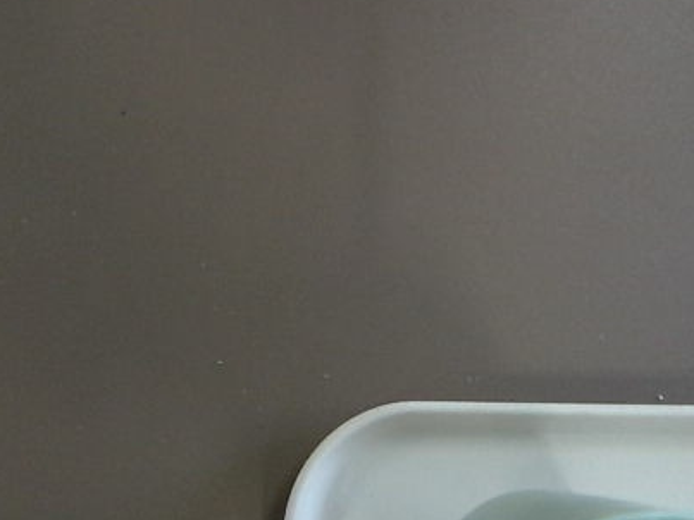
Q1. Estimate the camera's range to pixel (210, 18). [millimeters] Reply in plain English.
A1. Pixel (210, 18) appears at a camera distance of 242 millimeters.

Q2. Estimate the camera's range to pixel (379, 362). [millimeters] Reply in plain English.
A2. Pixel (379, 362) appears at a camera distance of 231 millimeters.

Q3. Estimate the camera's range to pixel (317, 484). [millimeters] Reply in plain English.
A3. Pixel (317, 484) appears at a camera distance of 218 millimeters.

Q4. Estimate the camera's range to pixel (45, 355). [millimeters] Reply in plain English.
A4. Pixel (45, 355) appears at a camera distance of 229 millimeters.

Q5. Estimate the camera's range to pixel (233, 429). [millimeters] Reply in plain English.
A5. Pixel (233, 429) appears at a camera distance of 228 millimeters.

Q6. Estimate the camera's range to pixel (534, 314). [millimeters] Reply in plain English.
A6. Pixel (534, 314) appears at a camera distance of 234 millimeters.

